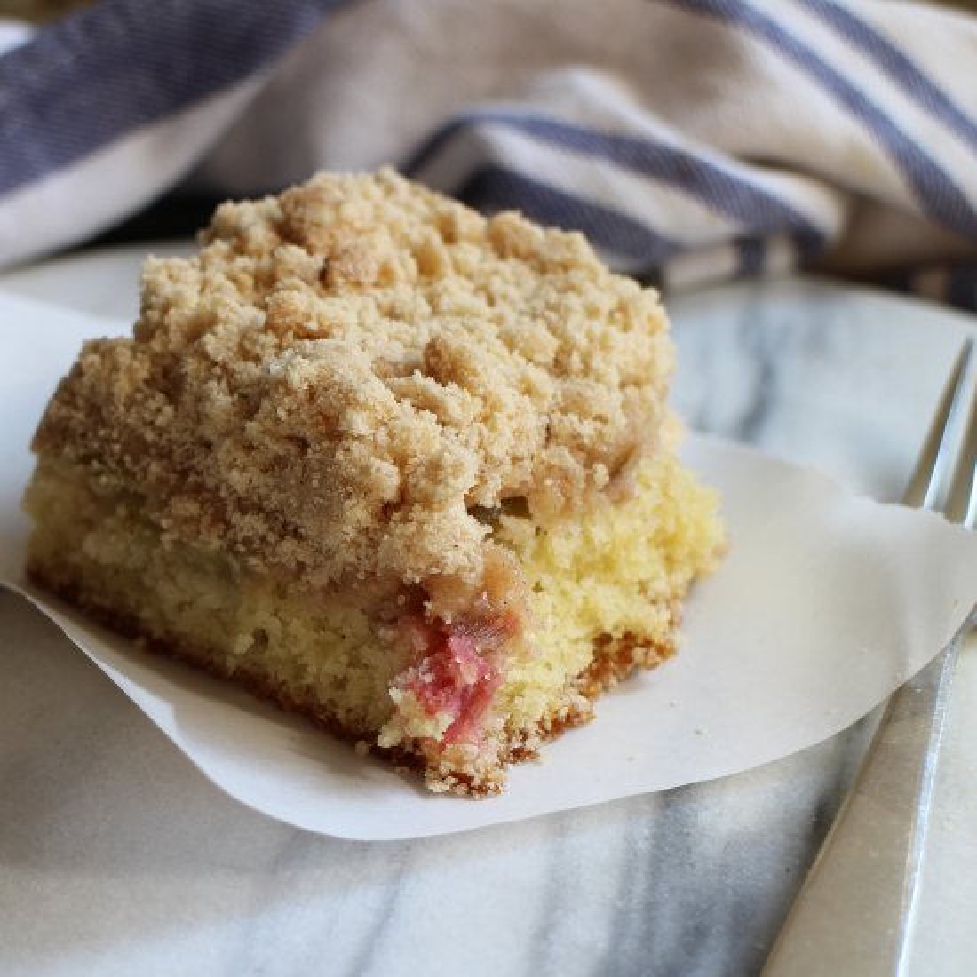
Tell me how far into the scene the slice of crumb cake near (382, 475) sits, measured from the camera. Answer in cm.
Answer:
24.1 cm or so.
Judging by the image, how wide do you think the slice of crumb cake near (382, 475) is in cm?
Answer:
6.7 cm, roughly.
